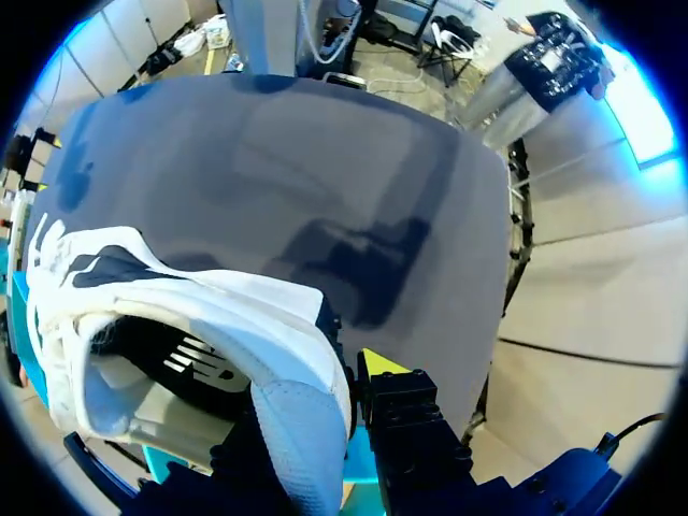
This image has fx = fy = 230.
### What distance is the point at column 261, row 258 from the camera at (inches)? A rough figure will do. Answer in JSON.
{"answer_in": 13}

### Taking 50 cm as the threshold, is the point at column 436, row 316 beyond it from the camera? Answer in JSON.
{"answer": false}

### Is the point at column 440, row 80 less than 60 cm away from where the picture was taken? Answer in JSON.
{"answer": false}

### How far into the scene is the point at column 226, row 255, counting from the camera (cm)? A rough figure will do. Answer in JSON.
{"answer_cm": 32}

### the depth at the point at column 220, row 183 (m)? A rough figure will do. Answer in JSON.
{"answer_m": 0.33}

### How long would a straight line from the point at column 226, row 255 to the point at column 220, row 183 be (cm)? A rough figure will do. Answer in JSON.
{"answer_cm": 12}

